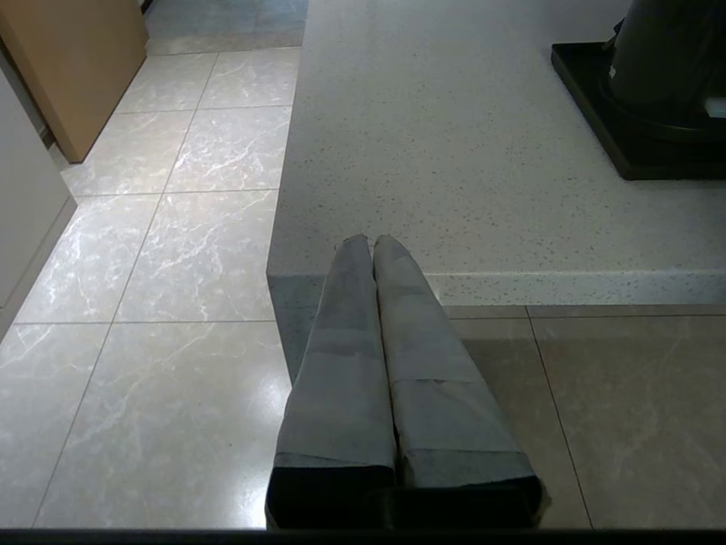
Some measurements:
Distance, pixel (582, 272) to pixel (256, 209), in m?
1.555 m.
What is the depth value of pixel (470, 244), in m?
0.409 m.
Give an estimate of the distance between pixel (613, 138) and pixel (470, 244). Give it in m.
0.192 m.
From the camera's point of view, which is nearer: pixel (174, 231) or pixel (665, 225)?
Pixel (665, 225).
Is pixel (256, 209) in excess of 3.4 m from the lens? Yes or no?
No.
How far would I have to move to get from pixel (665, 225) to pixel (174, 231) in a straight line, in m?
1.616 m.
